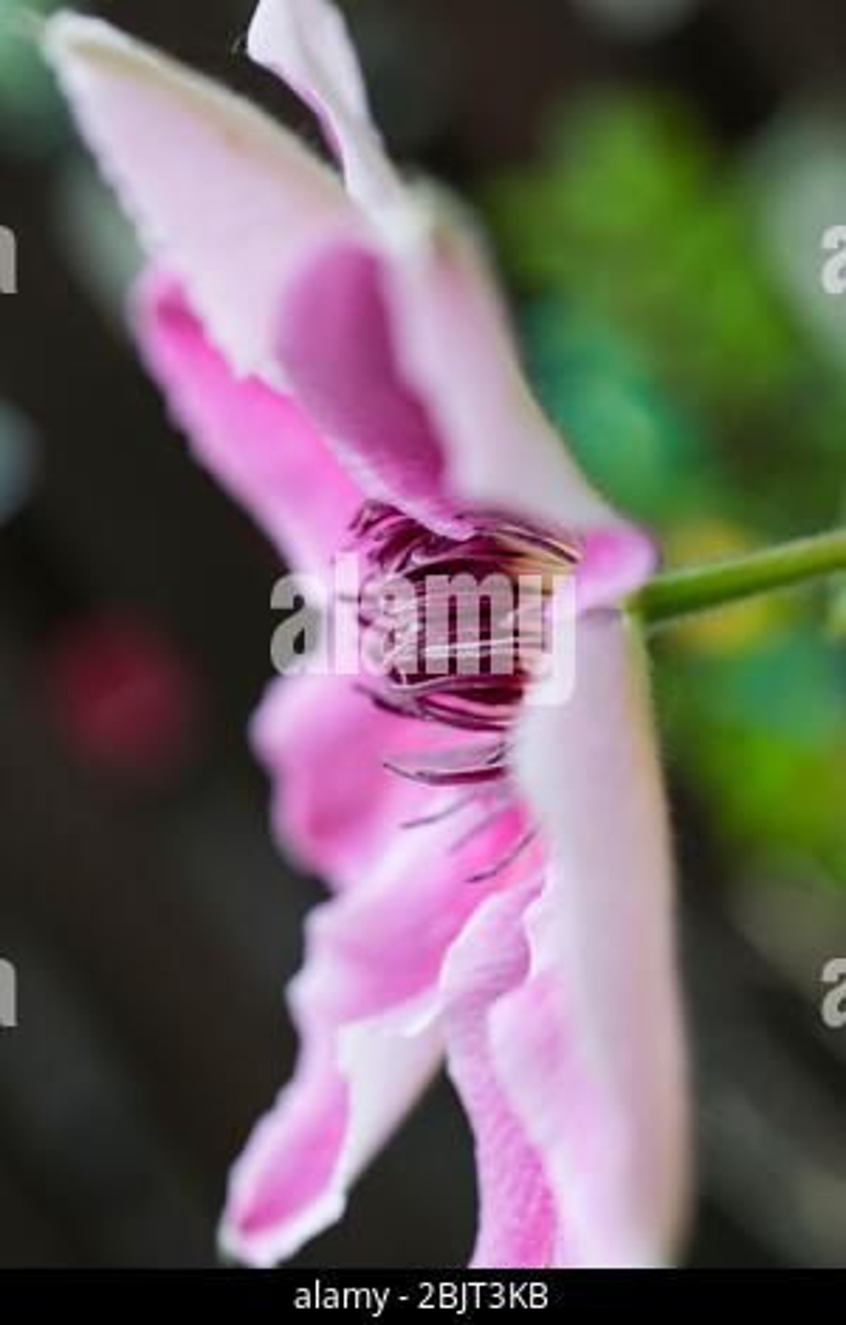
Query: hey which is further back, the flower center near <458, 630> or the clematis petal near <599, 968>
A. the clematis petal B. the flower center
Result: B
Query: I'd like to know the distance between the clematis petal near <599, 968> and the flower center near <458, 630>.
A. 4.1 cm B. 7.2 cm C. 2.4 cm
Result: B
